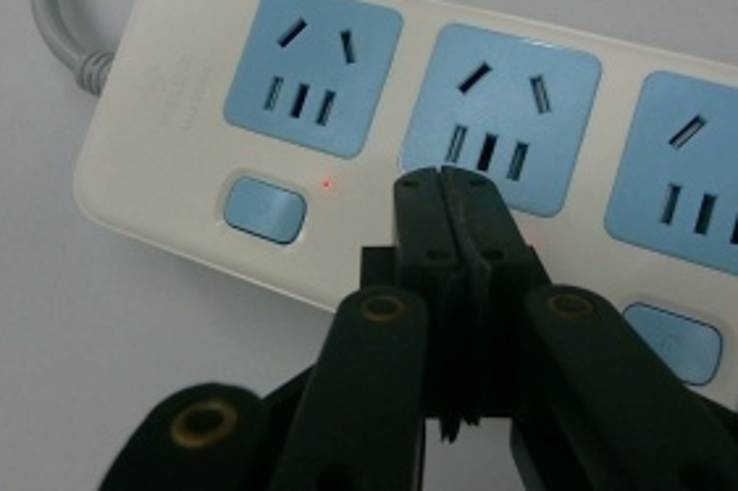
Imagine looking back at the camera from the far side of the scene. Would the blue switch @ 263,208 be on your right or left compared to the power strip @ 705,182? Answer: right
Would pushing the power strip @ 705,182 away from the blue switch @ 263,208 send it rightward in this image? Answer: yes
